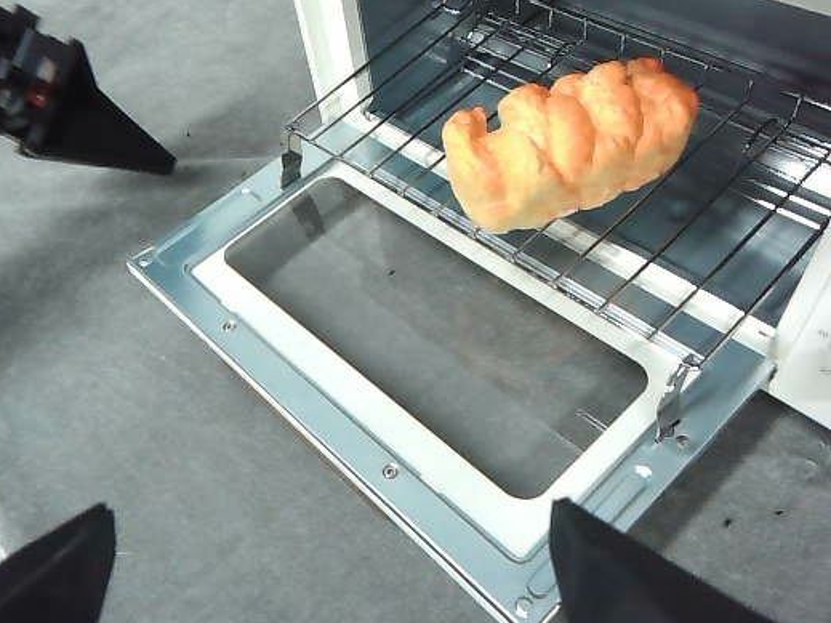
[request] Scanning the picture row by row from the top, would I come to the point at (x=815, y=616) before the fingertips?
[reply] No
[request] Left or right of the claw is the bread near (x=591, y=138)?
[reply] Right
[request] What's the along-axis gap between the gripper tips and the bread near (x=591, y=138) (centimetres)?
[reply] 21 cm
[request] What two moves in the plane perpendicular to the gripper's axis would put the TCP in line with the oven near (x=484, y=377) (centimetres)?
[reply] Right: 8 cm, down: 8 cm
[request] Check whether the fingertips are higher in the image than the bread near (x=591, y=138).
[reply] No
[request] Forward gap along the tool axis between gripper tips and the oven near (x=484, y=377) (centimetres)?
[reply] 24 cm
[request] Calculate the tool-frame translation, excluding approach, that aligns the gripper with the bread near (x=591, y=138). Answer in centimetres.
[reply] Right: 11 cm, up: 5 cm
